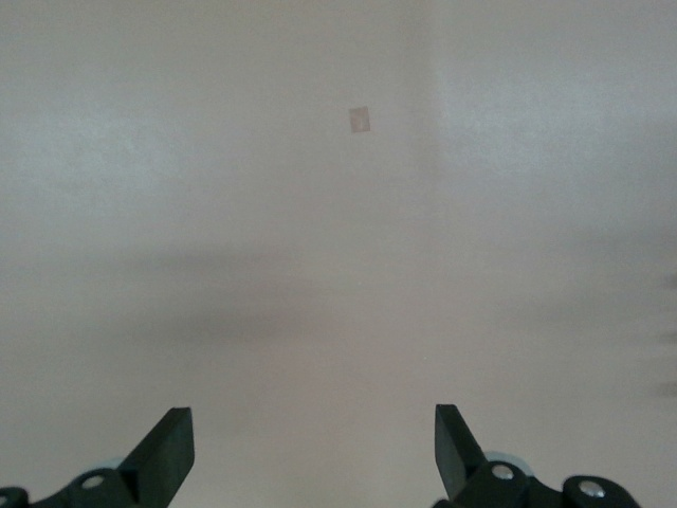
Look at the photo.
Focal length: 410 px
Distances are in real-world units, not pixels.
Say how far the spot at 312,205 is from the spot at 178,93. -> 21.9 cm
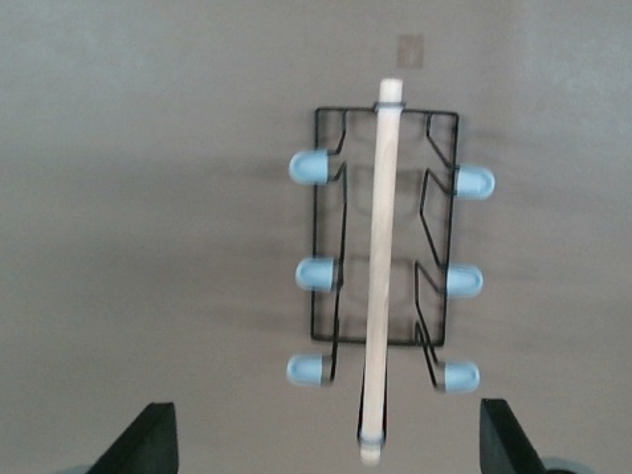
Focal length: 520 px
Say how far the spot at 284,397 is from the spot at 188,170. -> 25.1 cm
